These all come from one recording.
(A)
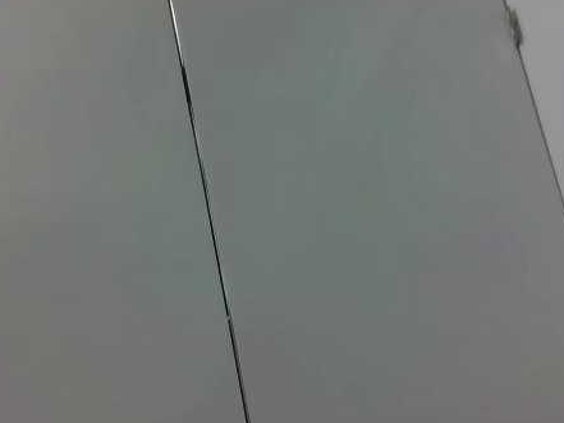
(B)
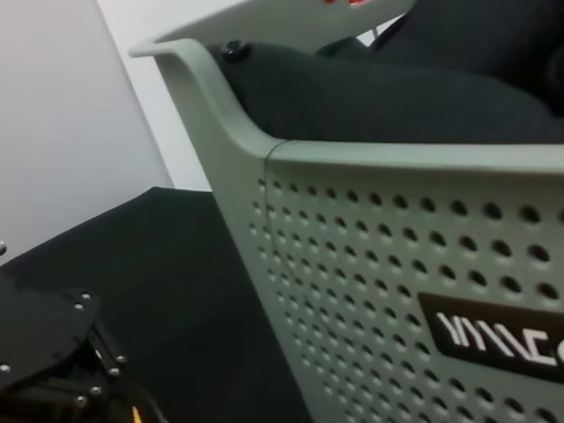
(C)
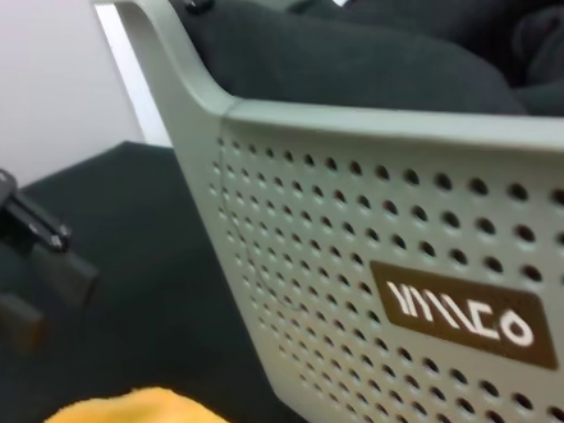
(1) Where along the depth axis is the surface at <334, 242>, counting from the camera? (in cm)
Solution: 23.9 cm
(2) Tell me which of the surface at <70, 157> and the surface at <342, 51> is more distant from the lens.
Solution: The surface at <70, 157>
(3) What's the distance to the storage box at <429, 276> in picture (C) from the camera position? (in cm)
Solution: 20.8 cm
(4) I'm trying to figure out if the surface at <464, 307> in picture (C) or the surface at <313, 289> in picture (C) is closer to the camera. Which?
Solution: The surface at <464, 307> in picture (C)
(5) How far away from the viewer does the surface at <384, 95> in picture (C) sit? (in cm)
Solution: 20.6 cm
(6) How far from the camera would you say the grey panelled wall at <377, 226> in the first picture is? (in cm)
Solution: 84.0 cm
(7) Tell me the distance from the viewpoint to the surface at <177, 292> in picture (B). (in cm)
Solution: 61.6 cm
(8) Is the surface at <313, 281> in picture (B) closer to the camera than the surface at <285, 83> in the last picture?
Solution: No
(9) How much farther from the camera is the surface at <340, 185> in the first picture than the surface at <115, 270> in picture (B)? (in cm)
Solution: 14.2 cm
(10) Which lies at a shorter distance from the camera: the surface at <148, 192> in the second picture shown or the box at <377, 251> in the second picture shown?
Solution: The box at <377, 251> in the second picture shown
